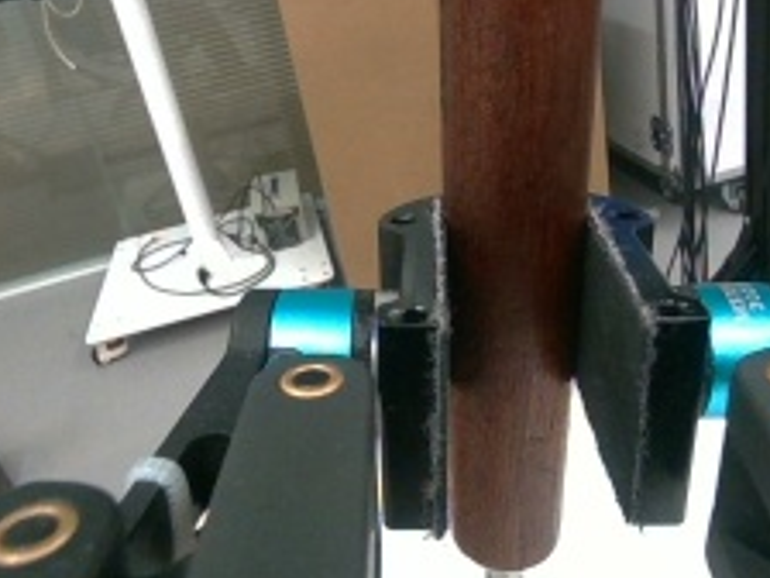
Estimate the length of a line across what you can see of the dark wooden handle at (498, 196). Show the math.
True size ≈ 1.7 cm
Edges: (445, 196), (586, 196)
Size in pixels = 586 - 445 = 141 px
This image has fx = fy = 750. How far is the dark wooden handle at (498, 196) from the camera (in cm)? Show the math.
Distance from the camera = focal length · true size / size in pixels = 750 · 1.7 / 141 = 9.0 cm
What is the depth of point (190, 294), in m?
2.051
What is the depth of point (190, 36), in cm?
223.9
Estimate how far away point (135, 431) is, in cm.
169.5
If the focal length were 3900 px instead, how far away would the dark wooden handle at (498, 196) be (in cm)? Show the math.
Distance from the camera = focal length · true size / size in pixels = 3900 · 1.7 / 141 = 47.0 cm
